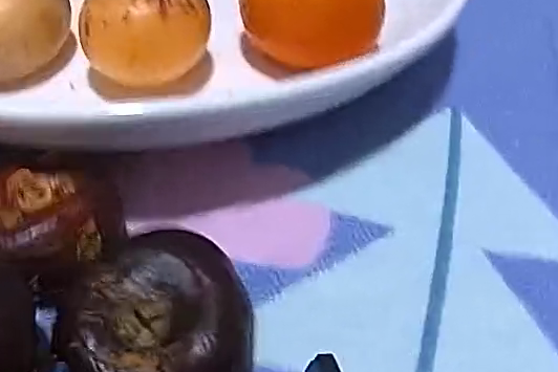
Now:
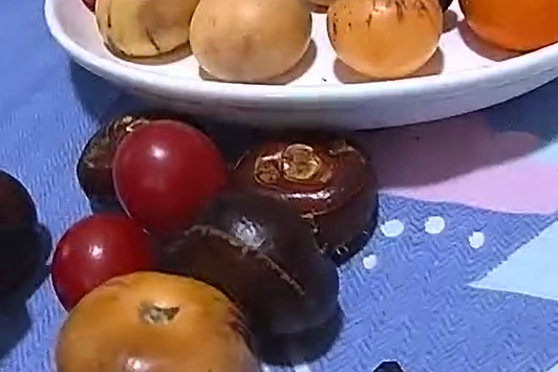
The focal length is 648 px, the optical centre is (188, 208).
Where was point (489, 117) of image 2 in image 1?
[254, 147]
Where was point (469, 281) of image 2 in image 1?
hidden
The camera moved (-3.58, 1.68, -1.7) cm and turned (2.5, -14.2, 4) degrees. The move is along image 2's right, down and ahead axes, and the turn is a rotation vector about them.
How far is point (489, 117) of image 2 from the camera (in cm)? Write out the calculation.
Same point in image 1: (254, 147)
Lens distortion: too large to triangulate
Estimated depth ≈ 19.8 cm
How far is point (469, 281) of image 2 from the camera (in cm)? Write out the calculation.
Same point in image 1: hidden, so can't triangulate
Estimated depth ≈ 16.0 cm
